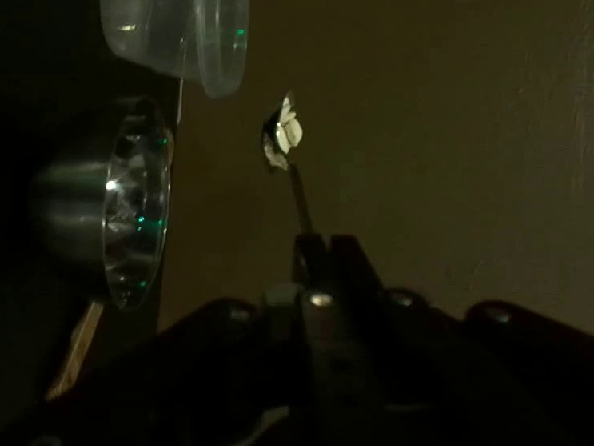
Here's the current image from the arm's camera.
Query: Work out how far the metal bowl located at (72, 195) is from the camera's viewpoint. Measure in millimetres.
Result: Around 275 millimetres.
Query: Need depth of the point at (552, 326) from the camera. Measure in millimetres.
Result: Around 125 millimetres.
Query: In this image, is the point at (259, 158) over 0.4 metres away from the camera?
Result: Yes.
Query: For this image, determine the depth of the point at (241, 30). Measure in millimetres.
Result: Around 495 millimetres.
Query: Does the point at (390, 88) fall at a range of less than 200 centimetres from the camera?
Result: Yes.
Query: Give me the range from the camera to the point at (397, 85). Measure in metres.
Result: Around 0.689 metres.
